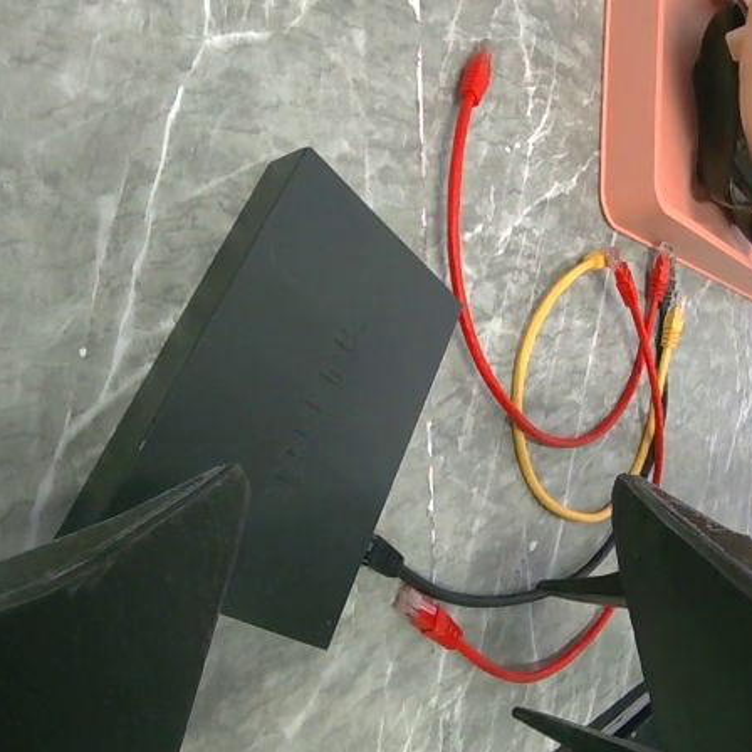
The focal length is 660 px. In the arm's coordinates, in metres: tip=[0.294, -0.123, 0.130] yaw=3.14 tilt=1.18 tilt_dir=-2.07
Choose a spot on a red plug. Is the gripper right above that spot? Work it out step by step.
Red plug: pixel (477, 67)
Going straight down, the gripper lands at: (179, 471)
Offset right in the image ~ 0.137 m
Offset up in the image ~ 0.201 m
Image right, in the arm's axes = (cos(yaw), sin(yaw)) = (cos(3.14), sin(3.14)) = (-1.000, 0.002)
Image up, in the arm's axes = (-sin(yaw), cos(yaw)) = (-0.002, -1.000)
Move = offset right * image right + offset up * image up = 0.137 * (-1.000, 0.002) + 0.201 * (-0.002, -1.000) = (-0.137, -0.201) m
Target = tip + move = (0.294, -0.123) + (-0.137, -0.201) = (0.157, -0.324) m
Length of the move = sqrt((-0.137)**2 + (-0.201)**2) = 0.243 m
Lined up (within 0.02 m)? 0.243 >= 0.02, so no
